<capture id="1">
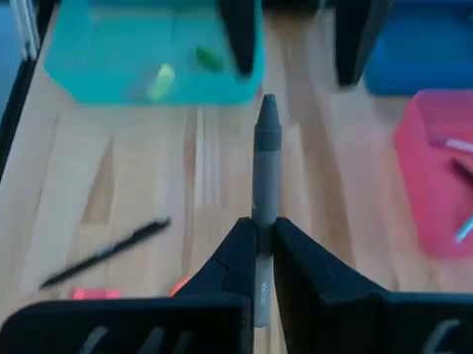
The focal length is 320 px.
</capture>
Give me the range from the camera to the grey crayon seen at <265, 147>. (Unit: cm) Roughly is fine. That's 9 centimetres.
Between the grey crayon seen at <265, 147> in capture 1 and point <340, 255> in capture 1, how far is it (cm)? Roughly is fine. That's roughly 29 centimetres.
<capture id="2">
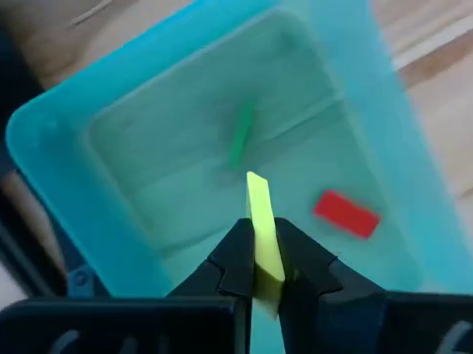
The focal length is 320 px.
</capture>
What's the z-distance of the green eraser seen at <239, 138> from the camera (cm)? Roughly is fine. It's about 23 centimetres away.
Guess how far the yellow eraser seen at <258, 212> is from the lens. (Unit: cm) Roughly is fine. The yellow eraser seen at <258, 212> sits about 10 centimetres away.
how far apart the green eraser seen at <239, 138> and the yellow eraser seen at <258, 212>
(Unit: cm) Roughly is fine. ~13 centimetres
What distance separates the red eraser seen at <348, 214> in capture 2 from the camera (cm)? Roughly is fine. Approximately 23 centimetres.
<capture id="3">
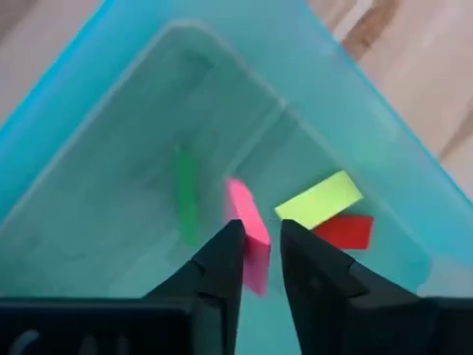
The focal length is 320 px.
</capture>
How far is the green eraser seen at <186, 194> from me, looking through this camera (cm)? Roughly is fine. The camera is 18 centimetres from the green eraser seen at <186, 194>.
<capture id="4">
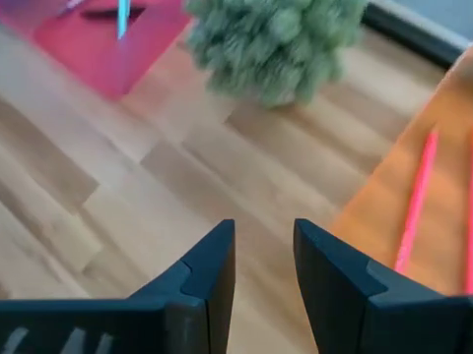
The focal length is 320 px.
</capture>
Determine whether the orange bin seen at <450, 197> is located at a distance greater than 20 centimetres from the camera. Yes.
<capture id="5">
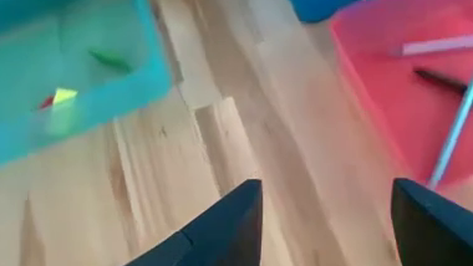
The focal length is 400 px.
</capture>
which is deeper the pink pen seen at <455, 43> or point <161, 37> I think point <161, 37>.
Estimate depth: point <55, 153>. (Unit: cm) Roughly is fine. About 46 centimetres.
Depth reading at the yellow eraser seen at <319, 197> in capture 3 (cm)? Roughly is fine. Roughly 18 centimetres.
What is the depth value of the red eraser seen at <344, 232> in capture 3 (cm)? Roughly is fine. Maybe 20 centimetres.
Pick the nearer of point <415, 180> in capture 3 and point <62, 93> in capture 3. Going with point <62, 93> in capture 3.
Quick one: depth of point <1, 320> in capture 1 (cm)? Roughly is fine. Point <1, 320> in capture 1 sits about 31 centimetres away.
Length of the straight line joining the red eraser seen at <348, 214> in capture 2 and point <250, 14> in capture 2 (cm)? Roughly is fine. About 15 centimetres, straight-line.
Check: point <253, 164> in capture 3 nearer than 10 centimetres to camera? No.
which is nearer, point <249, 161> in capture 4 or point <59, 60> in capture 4 Point <249, 161> in capture 4 is nearer the lens.
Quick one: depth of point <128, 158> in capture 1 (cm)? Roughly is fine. 39 centimetres or so.
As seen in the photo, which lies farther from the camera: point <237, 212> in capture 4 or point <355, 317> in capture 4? That's point <237, 212> in capture 4.
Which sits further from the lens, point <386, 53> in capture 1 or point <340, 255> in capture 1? The farther one is point <386, 53> in capture 1.
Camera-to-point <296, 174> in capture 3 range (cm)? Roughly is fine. Looks like 19 centimetres.
